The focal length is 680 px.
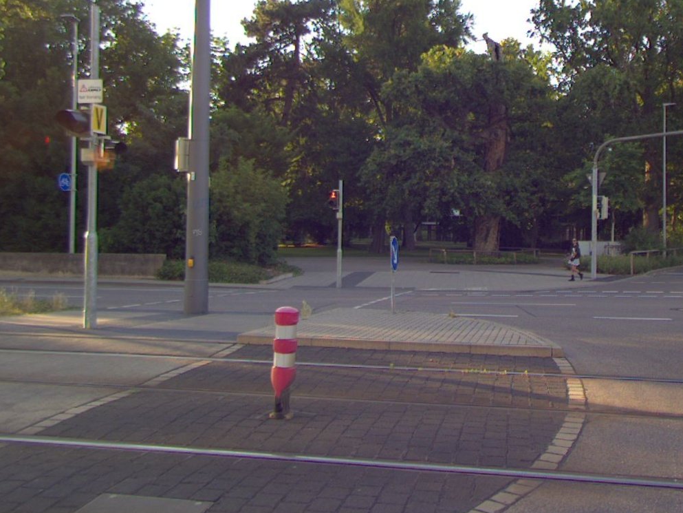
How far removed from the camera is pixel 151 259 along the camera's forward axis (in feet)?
81.1

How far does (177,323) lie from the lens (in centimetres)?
1051

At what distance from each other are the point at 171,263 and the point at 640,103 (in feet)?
109

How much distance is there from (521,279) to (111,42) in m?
32.8

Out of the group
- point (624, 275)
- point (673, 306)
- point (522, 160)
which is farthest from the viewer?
point (522, 160)

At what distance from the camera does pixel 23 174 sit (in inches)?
1079

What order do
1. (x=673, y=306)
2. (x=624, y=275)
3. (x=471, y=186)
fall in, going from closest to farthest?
(x=673, y=306), (x=624, y=275), (x=471, y=186)

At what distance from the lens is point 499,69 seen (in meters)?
34.0

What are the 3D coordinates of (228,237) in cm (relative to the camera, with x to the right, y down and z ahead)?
(-441, -77, 2789)

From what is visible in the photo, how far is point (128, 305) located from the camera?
14.0 m

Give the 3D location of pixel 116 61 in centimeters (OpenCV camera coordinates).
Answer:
(-1407, -1193, 4460)

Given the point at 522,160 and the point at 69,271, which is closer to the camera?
the point at 69,271

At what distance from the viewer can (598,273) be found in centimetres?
2517

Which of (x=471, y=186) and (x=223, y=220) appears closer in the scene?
(x=223, y=220)

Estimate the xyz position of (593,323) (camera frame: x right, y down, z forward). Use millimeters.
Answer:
(4094, 1059, 10616)

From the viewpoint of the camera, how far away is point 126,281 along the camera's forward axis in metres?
23.0

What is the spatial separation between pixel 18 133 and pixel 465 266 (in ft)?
60.5

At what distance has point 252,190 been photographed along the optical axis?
89.9 ft

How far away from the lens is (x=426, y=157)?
34230 millimetres

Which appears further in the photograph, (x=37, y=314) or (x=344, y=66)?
(x=344, y=66)

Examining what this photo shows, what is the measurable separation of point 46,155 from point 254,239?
8.32m

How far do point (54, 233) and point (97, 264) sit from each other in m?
3.51

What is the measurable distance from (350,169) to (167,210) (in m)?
23.3
